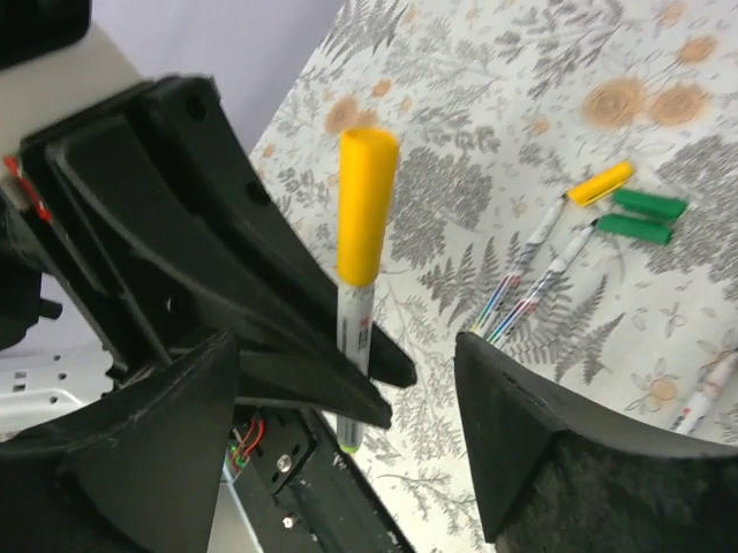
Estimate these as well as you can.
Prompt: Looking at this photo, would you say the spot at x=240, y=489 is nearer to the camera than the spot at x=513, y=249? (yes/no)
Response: No

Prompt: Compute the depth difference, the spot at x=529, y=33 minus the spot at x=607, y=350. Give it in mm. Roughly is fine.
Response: 102 mm

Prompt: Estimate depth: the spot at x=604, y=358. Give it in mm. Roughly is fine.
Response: 317 mm

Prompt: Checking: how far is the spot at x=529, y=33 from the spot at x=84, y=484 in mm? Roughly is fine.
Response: 457 mm

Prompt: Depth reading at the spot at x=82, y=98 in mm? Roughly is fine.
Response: 148 mm

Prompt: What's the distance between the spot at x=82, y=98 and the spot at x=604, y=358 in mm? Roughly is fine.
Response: 308 mm

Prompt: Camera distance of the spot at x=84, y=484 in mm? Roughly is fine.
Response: 61 mm

